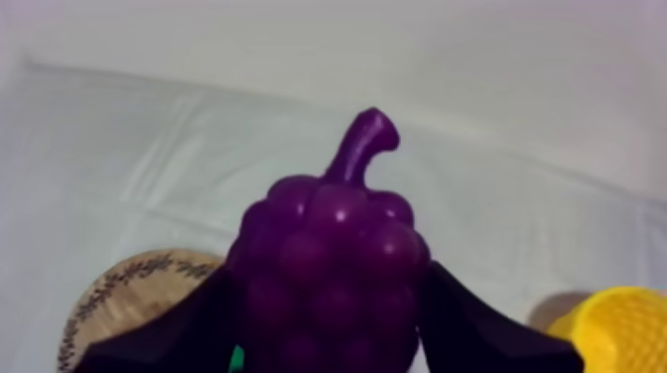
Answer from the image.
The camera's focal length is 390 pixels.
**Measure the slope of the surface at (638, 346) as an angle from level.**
75 degrees

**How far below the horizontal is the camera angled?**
61 degrees

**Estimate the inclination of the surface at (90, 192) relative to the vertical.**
90 degrees

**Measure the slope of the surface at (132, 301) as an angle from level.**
1 degree

